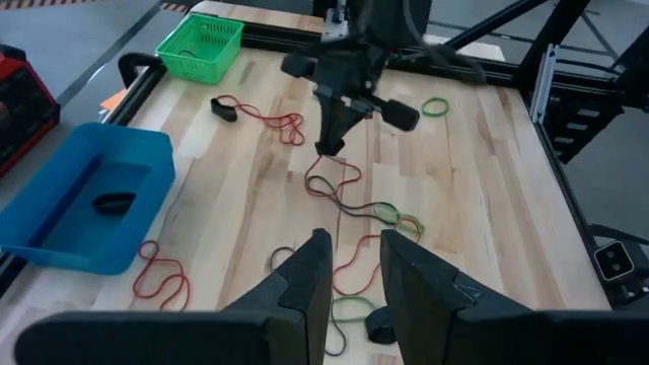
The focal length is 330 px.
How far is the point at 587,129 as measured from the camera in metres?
0.750

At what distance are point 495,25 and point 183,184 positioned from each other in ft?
2.028

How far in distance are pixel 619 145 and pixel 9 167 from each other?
305.3 centimetres

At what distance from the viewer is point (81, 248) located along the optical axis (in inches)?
15.53

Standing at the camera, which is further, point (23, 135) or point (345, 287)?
point (23, 135)

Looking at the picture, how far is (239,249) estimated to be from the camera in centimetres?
41.7

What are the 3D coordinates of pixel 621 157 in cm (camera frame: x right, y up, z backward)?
(159.9, 15.3, -177.0)

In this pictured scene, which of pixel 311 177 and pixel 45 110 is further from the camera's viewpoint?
pixel 45 110

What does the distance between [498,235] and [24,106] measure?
1.874 m

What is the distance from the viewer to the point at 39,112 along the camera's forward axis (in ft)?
4.881

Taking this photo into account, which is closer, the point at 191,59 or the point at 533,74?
the point at 191,59

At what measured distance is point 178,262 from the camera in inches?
15.58

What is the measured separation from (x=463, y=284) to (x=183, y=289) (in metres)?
0.382

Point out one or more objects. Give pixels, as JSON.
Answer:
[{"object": "red band", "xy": [348, 181]}]

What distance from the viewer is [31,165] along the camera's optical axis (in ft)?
4.776

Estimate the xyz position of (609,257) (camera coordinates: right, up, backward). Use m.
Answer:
(0.373, -0.094, -0.429)

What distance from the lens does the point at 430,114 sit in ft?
2.049

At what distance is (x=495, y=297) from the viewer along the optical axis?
0.206 ft
